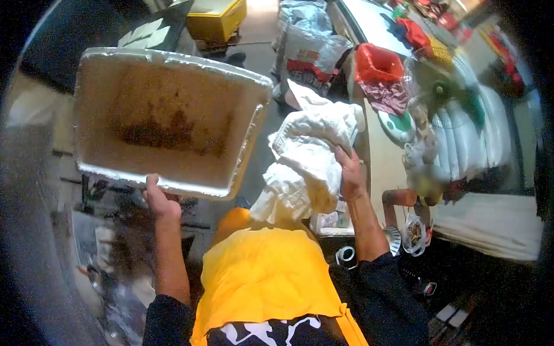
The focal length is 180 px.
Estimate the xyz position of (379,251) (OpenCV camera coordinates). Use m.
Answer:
(0.243, 0.182, 0.353)

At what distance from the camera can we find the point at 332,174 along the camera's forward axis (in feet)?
1.35

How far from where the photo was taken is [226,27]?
100.8cm

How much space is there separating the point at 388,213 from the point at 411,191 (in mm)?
178

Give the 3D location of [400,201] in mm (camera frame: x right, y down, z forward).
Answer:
(607, 135, 739)

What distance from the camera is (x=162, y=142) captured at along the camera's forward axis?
46.8cm

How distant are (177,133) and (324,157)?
422 millimetres

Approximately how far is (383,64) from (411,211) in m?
0.75

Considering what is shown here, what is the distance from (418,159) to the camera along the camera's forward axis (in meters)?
0.71

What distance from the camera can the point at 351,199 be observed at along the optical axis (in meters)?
0.41

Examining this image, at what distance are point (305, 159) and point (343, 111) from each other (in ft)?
0.51

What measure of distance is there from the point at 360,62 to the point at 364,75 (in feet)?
0.27

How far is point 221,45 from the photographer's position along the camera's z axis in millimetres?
1123

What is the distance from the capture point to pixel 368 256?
0.36m

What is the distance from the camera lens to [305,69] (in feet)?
3.18

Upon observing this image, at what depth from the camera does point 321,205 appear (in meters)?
0.46

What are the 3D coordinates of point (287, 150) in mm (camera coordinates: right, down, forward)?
(24, -51, 410)
